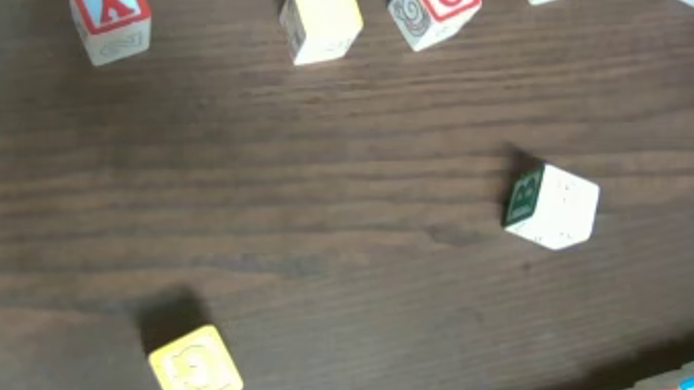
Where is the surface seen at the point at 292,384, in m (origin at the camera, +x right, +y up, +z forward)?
(-0.026, -0.088, 0.304)

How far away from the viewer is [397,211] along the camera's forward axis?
34.4cm

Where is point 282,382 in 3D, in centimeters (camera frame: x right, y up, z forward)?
(-3.0, -8.7, 30.3)

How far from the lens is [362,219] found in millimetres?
337

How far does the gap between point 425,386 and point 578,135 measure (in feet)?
0.544

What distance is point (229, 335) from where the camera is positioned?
301mm

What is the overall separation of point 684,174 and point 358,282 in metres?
0.205

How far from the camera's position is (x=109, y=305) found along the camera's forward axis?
28.7 centimetres

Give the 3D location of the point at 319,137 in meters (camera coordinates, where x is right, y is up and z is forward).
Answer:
(-0.015, 0.029, 0.341)

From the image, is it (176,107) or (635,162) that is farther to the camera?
(635,162)

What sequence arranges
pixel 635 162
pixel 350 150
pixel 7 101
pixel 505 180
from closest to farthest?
pixel 7 101
pixel 350 150
pixel 505 180
pixel 635 162

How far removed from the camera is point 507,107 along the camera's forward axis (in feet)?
1.249

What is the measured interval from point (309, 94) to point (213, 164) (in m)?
0.063

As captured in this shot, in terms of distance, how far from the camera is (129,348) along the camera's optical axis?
0.934 feet

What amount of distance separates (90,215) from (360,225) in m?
0.131

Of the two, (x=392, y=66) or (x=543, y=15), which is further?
(x=543, y=15)

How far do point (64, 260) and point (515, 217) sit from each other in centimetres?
22.2

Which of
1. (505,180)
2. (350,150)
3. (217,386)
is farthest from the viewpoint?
(505,180)

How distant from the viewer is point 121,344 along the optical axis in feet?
0.933

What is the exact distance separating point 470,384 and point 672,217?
0.507 ft

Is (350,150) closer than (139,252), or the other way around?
(139,252)

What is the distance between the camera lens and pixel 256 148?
33.0 cm

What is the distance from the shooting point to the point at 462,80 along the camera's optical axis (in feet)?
1.235
